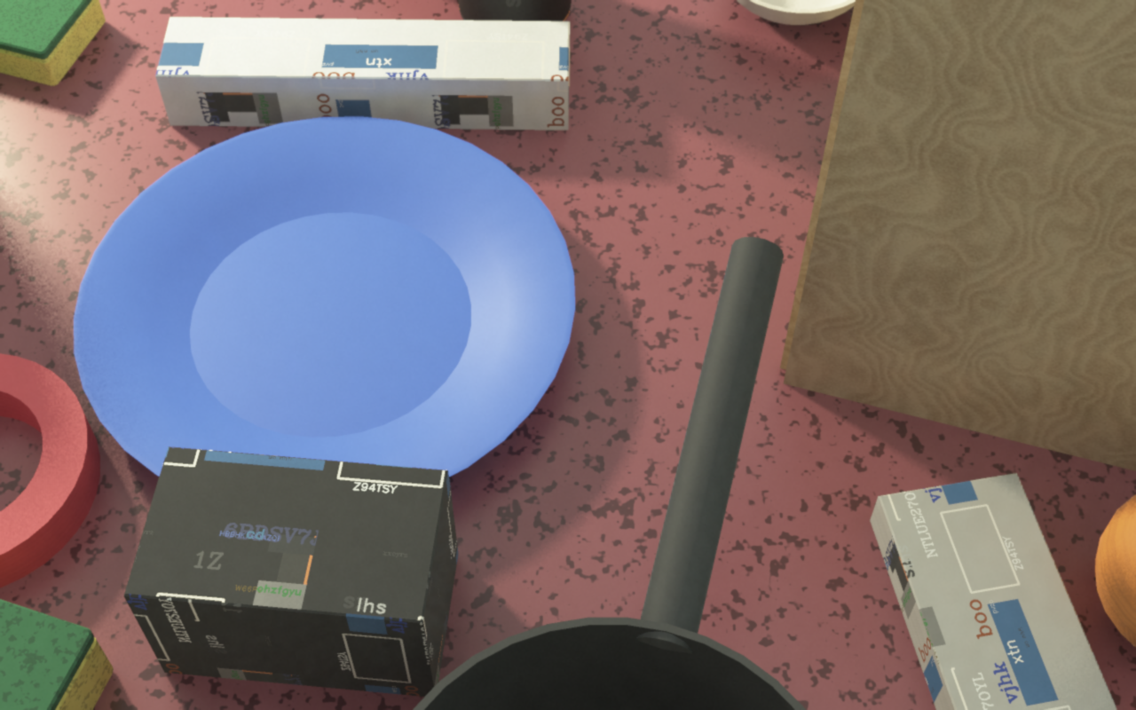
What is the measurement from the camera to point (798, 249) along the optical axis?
30.28 inches

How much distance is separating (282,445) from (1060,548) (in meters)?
0.357

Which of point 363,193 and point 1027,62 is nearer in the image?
point 1027,62

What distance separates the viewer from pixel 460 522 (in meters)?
0.676

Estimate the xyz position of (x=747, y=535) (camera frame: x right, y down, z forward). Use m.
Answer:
(0.081, 0.081, 0.672)

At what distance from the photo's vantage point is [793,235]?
0.775m

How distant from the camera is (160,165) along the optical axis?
2.632ft

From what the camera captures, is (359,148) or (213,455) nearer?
(213,455)

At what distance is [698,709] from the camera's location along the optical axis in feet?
1.908

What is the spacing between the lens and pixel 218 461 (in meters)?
0.608

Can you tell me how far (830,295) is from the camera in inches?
25.90

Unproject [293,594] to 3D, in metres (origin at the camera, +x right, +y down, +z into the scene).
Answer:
(-0.106, 0.092, 0.573)

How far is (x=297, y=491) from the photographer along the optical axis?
60.0 centimetres

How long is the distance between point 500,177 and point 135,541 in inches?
10.14

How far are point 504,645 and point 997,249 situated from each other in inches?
10.03

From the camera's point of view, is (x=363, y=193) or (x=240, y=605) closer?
(x=240, y=605)

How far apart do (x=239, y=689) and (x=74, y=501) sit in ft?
0.379
